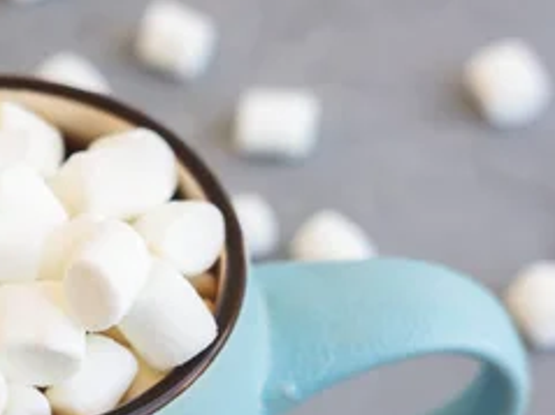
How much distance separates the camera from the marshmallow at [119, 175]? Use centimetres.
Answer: 37.3 cm.
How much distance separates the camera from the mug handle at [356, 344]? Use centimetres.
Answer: 37.6 cm.
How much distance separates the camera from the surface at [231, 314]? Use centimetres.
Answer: 36.3 cm.
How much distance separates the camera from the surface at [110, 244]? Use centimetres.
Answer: 35.5 cm.
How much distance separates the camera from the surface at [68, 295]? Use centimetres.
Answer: 35.5 cm.
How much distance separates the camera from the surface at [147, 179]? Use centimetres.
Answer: 37.4 cm.
